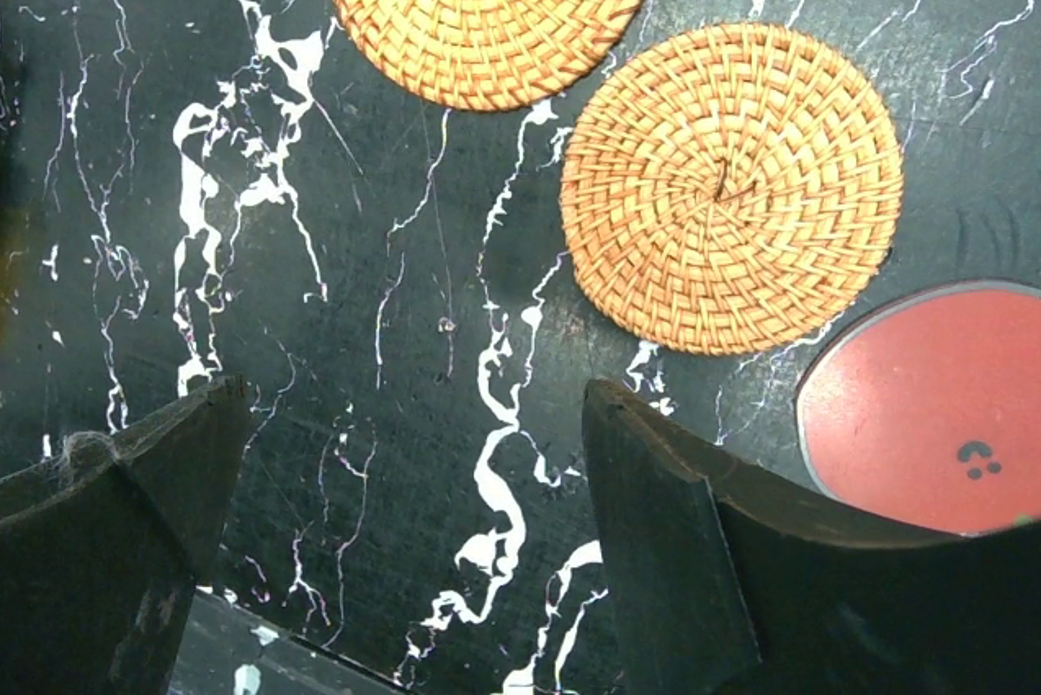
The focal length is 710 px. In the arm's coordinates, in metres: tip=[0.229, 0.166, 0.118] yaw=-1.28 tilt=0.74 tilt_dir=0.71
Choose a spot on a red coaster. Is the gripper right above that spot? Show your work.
Red coaster: at (966, 404)
Spot straight below the gripper: (525, 301)
Error right in the picture ~ 0.135 m
Error up in the picture ~ -0.023 m
Picture right, in the arm's axes = (cos(yaw), sin(yaw)) = (cos(-1.28), sin(-1.28)) = (0.287, -0.958)
Picture up, in the arm's axes = (-sin(yaw), cos(yaw)) = (0.958, 0.287)
Move = error right * picture right + error up * picture up = 0.135 * (0.287, -0.958) + (-0.023) * (0.958, 0.287) = (0.017, -0.136) m
New position = tip + move = (0.229, 0.166) + (0.017, -0.136) = (0.246, 0.030) m
Length of the move = sqrt(0.017**2 + (-0.136)**2) = 0.137 m
Lined up (within 0.02 m)? 0.137 >= 0.02, so no
